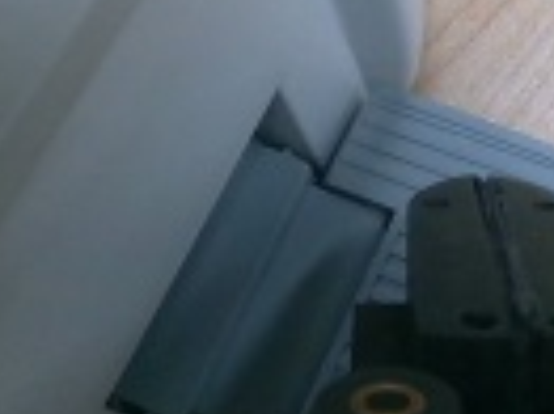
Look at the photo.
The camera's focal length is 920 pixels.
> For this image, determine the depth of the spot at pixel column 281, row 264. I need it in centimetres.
10.7 cm
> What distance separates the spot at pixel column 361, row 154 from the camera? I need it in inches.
4.9 in
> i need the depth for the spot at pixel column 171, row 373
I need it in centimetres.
10.3 cm
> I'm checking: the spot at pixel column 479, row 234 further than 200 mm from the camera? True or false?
False
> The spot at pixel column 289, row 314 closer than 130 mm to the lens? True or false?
True
